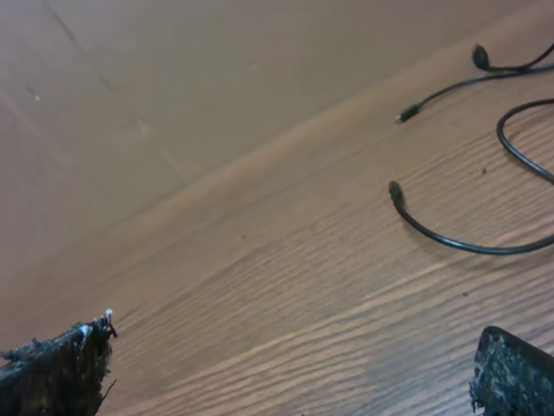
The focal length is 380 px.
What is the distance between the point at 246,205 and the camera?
1.572 feet

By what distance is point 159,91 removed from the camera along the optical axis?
0.559m

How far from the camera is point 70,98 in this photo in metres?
0.555

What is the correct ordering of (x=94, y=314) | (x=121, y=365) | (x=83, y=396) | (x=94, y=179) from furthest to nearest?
(x=94, y=179) → (x=94, y=314) → (x=121, y=365) → (x=83, y=396)

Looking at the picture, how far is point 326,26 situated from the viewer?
528mm

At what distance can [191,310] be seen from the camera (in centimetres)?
37.4

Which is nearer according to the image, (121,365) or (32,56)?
(121,365)

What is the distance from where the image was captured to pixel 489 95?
39.8cm

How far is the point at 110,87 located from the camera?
55.1 cm

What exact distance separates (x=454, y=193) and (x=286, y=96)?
33.5cm

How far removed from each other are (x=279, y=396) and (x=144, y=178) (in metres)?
0.467

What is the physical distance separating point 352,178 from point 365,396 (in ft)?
0.775

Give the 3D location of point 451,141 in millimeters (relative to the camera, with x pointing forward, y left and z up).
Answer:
(370, -178, 67)

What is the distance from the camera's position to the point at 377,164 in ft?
1.319

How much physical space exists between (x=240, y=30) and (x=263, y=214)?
0.271m

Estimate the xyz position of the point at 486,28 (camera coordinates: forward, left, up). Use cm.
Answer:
(52.9, -30.8, 26.4)

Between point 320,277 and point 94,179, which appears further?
point 94,179
